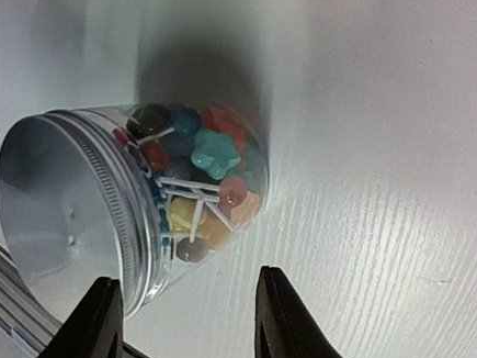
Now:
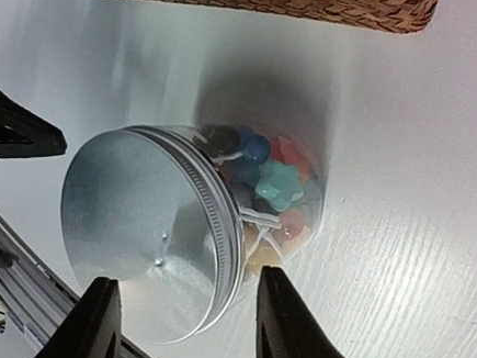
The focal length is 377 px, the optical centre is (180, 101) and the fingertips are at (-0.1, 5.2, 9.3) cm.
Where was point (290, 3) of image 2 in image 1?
out of view
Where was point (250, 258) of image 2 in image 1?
[197, 232]
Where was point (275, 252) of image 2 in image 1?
[223, 223]
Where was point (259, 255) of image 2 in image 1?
[211, 228]
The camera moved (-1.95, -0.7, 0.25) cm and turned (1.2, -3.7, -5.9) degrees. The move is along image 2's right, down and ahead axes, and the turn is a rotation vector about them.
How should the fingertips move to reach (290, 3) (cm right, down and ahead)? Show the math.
Match in image 1: out of view, so can't triangulate
Estimated depth ≈ 15.3 cm
Right of the camera ≈ 4.7 cm
Down from the camera ≈ -4.2 cm
From the fingertips = (right, down, depth) − fingertips = (4.7, -4.2, 15.3) − (-0.1, 5.2, 9.3) = (4.8, -9.4, 6.0) cm
Between the fingers? no
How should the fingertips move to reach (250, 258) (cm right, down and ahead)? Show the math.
Match in image 1: (197, 232)
Lens distortion: too large to triangulate
Estimated depth ≈ 13.3 cm
Right of the camera ≈ 2.6 cm
Down from the camera ≈ 5.9 cm
From the fingertips = (right, down, depth) − fingertips = (2.6, 5.9, 13.3) − (-0.1, 5.2, 9.3) = (2.7, 0.7, 4.0) cm
Between the fingers? no
